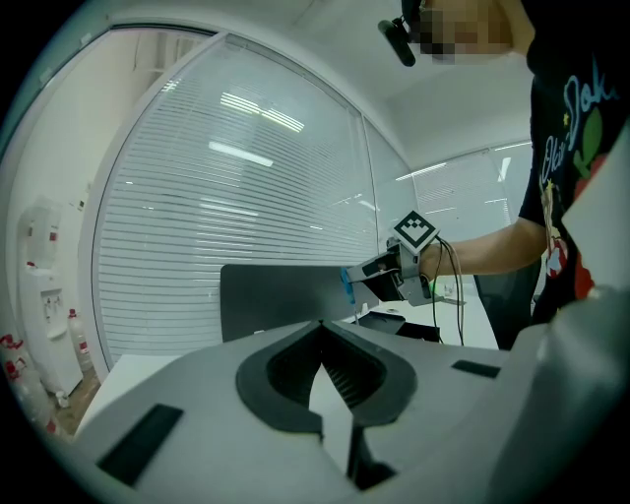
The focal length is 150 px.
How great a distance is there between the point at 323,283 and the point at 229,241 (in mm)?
356

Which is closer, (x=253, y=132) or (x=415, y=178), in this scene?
(x=253, y=132)

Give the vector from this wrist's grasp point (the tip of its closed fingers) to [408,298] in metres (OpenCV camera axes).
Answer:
(0.147, 0.031, 0.115)

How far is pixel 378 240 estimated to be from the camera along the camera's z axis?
0.928 metres

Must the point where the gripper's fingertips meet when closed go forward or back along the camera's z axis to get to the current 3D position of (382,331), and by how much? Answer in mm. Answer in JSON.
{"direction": "forward", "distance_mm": 259}

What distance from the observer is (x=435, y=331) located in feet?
1.160

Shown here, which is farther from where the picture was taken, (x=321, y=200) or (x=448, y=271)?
(x=321, y=200)

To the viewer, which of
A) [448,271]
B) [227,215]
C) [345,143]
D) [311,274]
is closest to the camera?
[448,271]

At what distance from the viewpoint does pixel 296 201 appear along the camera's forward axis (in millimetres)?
560

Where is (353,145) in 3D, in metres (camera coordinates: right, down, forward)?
(0.256, -0.731, 0.899)

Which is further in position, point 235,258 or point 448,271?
point 235,258

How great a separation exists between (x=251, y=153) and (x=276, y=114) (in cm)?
28.3

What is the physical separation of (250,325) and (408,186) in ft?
6.630

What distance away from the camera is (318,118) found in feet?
2.297

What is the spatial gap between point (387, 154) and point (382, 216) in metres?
0.827

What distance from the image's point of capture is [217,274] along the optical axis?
1.180 ft

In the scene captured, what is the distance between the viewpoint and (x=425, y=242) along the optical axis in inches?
8.19

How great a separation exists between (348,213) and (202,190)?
0.649 m

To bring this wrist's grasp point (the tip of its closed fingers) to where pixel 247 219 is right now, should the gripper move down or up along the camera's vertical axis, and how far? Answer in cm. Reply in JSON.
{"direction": "up", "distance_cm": 14.8}

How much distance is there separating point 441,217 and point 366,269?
1976 mm

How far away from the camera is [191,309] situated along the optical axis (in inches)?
11.97

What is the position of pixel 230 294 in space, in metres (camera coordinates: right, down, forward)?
(-0.227, 0.120, 0.350)

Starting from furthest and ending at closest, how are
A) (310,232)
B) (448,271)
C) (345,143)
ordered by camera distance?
1. (345,143)
2. (310,232)
3. (448,271)

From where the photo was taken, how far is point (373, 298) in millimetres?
793

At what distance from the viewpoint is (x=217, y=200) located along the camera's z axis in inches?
14.75

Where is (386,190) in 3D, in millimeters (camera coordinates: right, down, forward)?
(568, -485, 1110)

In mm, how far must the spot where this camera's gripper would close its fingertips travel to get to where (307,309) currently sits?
428
